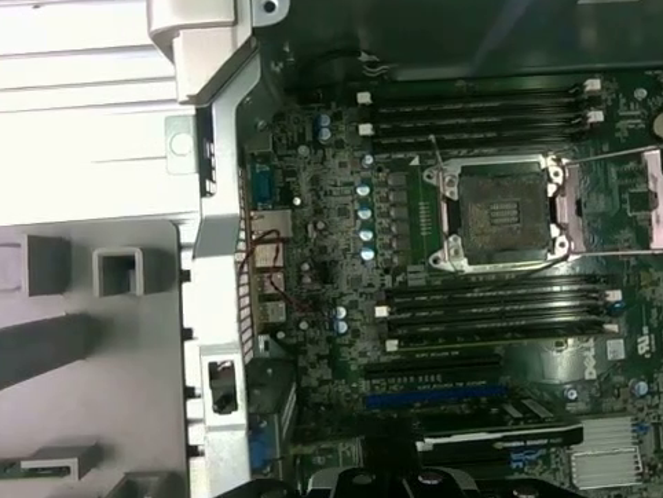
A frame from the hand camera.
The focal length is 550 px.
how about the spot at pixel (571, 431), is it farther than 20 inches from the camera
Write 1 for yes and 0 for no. 0
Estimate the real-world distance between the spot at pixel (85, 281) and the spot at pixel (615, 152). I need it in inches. ~14.4 inches
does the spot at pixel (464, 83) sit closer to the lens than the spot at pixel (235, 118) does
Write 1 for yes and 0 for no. 0
